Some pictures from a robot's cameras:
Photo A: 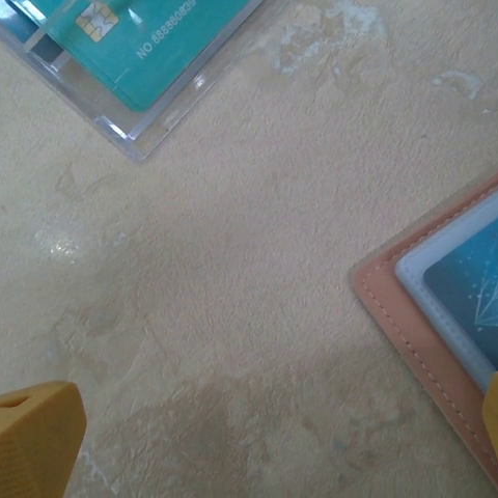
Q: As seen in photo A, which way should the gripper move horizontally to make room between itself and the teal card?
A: Right.
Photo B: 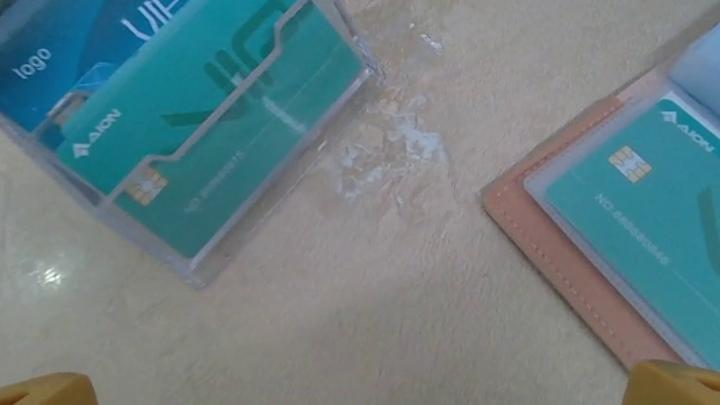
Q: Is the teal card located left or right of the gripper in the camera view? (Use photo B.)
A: Right.
